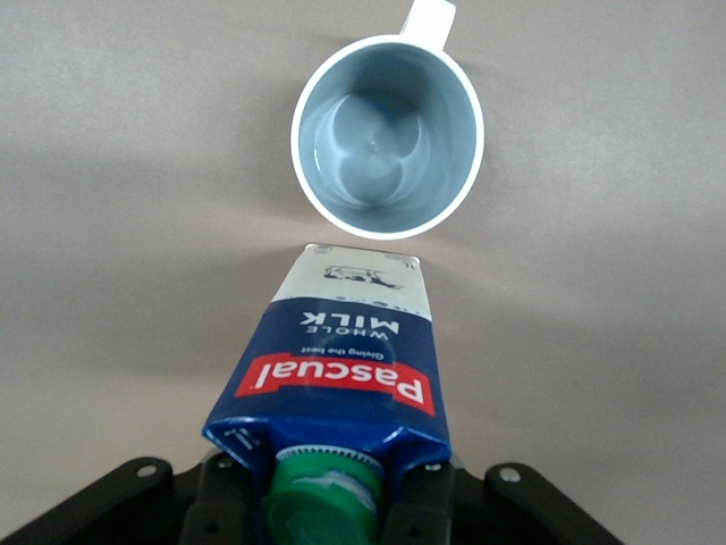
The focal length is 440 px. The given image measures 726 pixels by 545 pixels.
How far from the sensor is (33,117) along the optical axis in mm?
261

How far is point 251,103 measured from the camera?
0.264 m

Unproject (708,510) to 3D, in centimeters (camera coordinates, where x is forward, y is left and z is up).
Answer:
(35.6, -27.8, -18.9)

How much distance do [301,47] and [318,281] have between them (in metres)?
0.159

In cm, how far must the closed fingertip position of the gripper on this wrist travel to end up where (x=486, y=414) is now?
19.2

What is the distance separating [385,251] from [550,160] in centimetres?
12.1

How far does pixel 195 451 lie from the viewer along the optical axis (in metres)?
0.321

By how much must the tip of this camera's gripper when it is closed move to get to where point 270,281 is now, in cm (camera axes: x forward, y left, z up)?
(12.8, 5.3, 6.0)

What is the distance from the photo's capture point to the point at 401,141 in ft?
0.892

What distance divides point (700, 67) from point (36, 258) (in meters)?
0.436

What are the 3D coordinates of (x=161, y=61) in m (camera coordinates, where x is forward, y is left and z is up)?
(0.256, 0.120, 0.127)

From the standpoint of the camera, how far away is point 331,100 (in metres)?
0.251

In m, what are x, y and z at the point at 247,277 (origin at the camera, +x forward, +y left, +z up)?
(0.291, 0.078, 0.000)

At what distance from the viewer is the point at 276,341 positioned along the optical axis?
13.3 centimetres

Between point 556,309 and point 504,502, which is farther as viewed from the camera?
point 556,309

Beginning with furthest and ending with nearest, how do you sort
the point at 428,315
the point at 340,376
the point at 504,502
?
the point at 428,315 → the point at 340,376 → the point at 504,502

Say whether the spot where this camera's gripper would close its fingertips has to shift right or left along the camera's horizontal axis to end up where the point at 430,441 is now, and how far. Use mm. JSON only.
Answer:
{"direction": "right", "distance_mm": 25}

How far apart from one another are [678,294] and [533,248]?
114mm

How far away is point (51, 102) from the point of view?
259mm

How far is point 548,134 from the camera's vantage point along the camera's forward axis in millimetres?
276

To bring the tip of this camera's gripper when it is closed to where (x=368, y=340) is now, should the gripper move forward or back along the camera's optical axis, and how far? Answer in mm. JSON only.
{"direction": "back", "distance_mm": 30}

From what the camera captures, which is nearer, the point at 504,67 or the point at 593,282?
the point at 504,67

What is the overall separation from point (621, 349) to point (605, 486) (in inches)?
4.64

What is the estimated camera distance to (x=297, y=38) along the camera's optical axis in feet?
0.841

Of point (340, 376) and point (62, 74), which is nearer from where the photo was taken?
point (340, 376)

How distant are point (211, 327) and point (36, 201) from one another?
0.434ft

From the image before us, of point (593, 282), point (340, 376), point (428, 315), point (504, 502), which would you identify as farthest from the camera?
point (593, 282)
